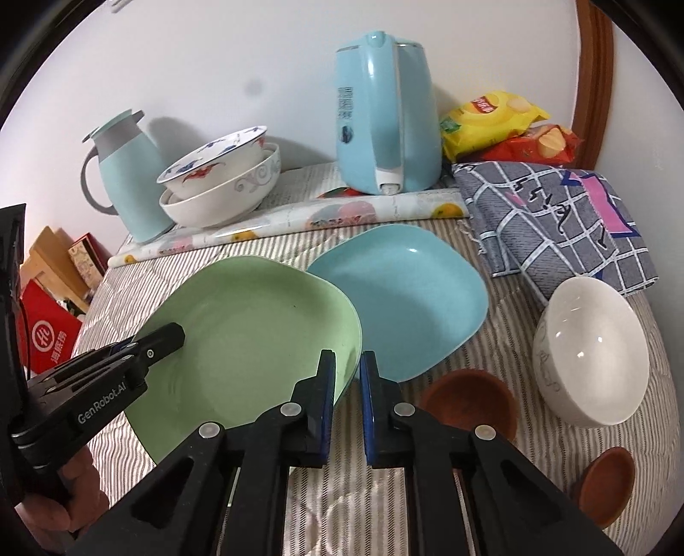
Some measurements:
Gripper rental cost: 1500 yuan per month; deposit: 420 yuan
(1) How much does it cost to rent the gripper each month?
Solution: 1500 yuan
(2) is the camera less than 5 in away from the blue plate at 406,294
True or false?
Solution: False
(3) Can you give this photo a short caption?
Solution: Robot gripper over a table of dishes
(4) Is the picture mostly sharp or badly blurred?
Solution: Mostly sharp
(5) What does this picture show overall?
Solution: A black gripper reaches over a striped tablecloth holding plates, bowls, a pitcher, an electric kettle and some snack packets.
